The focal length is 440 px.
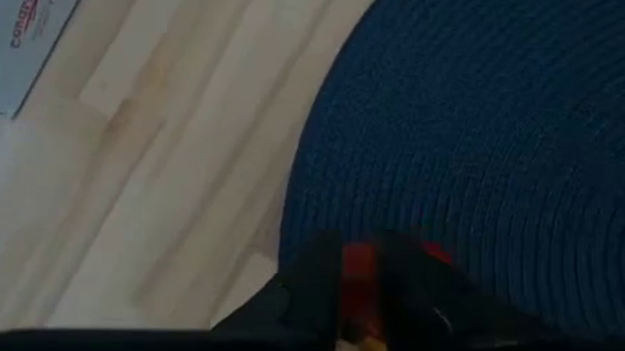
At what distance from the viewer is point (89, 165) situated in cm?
22.1

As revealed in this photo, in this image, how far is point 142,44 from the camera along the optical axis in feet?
0.74

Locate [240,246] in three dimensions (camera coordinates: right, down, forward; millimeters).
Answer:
(-33, 32, 202)

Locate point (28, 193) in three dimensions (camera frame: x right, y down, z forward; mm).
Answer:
(-143, 9, 225)

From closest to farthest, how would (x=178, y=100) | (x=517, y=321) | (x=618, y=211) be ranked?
(x=517, y=321) < (x=618, y=211) < (x=178, y=100)

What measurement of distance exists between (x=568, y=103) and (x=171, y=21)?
0.622 ft

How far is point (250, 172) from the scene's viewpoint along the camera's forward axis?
0.21 meters

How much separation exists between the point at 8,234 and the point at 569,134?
267mm

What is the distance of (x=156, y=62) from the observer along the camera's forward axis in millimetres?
222

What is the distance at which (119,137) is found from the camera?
0.22 meters

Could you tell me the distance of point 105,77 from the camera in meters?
0.23

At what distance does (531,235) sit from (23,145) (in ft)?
0.81

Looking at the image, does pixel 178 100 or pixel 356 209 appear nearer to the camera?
pixel 356 209

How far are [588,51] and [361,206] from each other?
118 mm

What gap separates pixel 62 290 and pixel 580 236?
9.23 inches

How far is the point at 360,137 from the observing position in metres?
0.20

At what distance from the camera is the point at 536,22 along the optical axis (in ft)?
0.62

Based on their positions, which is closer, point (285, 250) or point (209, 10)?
point (285, 250)

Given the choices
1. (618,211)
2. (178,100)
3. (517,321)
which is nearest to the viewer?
(517,321)

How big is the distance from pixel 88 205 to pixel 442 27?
0.19m

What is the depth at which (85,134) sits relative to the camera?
22.4 cm

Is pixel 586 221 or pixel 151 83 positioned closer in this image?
pixel 586 221

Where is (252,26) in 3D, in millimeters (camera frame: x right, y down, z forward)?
(-29, -72, 215)
